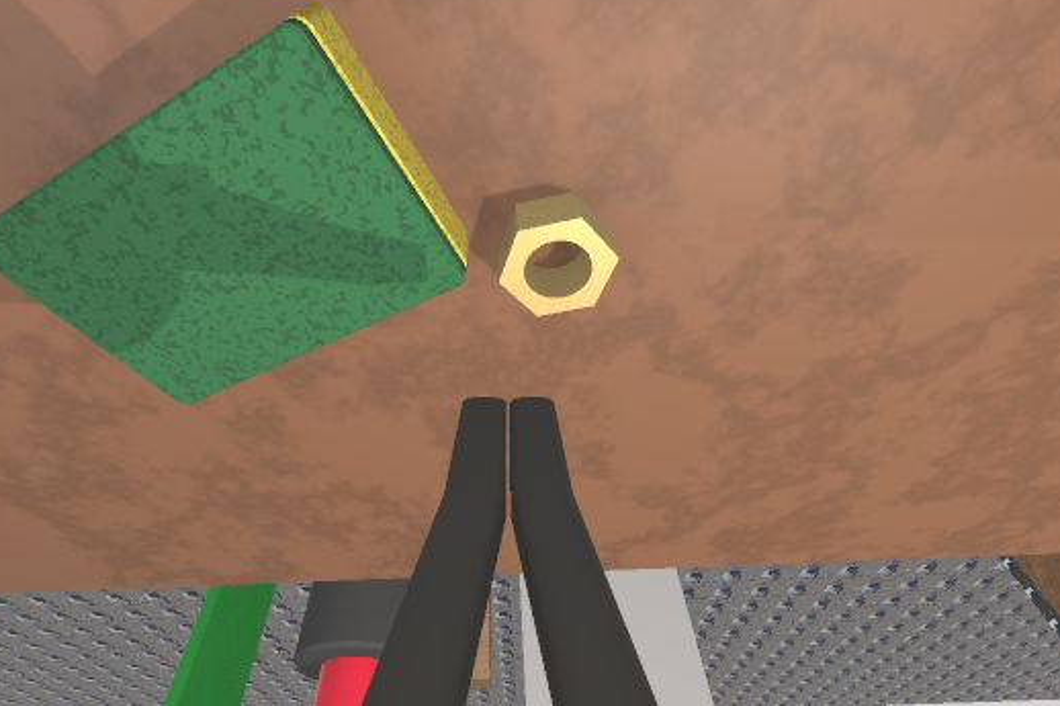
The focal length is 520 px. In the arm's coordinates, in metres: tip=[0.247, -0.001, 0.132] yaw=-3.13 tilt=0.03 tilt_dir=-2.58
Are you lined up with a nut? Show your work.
Nut: at (565, 279)
Spot straight below the gripper: (500, 237)
Error right in the picture ≈ 0.021 m
Error up in the picture ≈ -0.011 m
Picture right, in the arm's axes = (cos(yaw), sin(yaw)) = (cos(-3.13), sin(-3.13)) = (-1.000, -0.012)
Picture up, in the arm's axes = (-sin(yaw), cos(yaw)) = (0.012, -1.000)
Move = error right × picture right + error up × picture up = 0.021 × (-1.000, -0.012) + (-0.011) × (0.012, -1.000) = (-0.021, 0.011) m
Target = tip + move = (0.247, -0.001) + (-0.021, 0.011) = (0.226, 0.010) m
Length of the move = √((-0.021)² + 0.011²) = 0.024 m
Lined up (within 0.02 m)? 0.024 ≥ 0.02, so no
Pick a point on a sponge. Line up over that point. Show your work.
Sponge: at (238, 219)
Spot straight below the gripper: (500, 237)
Error right in the picture ≈ -0.069 m
Error up in the picture ≈ 0.022 m
Picture right, in the arm's axes = (cos(yaw), sin(yaw)) = (cos(-3.13), sin(-3.13)) = (-1.000, -0.012)
Picture up, in the arm's axes = (-sin(yaw), cos(yaw)) = (0.012, -1.000)
Move = error right × picture right + error up × picture up = -0.069 × (-1.000, -0.012) + 0.022 × (0.012, -1.000) = (0.069, -0.021) m
Target = tip + move = (0.247, -0.001) + (0.069, -0.021) = (0.316, -0.022) m
Length of the move = √(0.069² + (-0.021)²) = 0.072 m
Lined up to begin with (within 0.02 m)? 0.072 ≥ 0.02, so no
